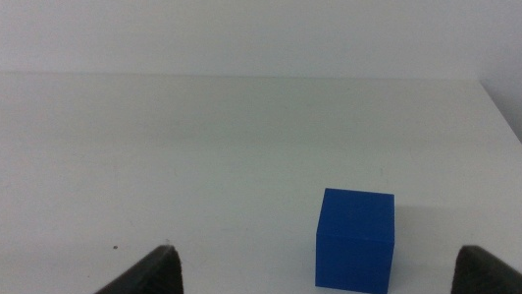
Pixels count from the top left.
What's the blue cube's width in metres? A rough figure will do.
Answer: ~0.05 m
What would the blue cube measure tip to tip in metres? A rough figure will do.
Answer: ~0.07 m
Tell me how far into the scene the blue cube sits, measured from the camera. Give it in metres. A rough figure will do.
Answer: ~0.28 m
